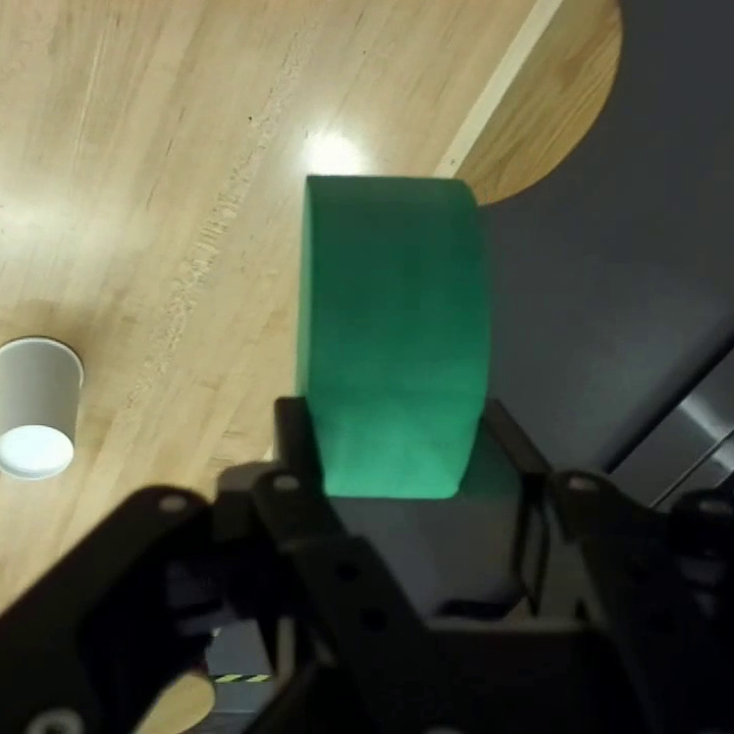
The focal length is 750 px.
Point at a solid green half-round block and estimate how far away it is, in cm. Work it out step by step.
Location: (395, 261)
Edges: (387, 497), (399, 179)
Size in the image = √((399 - 387)² + (497 - 179)²) = 318 px
Actual size ≈ 7.5 cm
Depth = focal length × actual size / size in the image = 750 × 7.5 / 318 = 17.7 cm
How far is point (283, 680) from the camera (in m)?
0.10
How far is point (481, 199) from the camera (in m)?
1.03
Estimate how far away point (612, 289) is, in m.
2.32
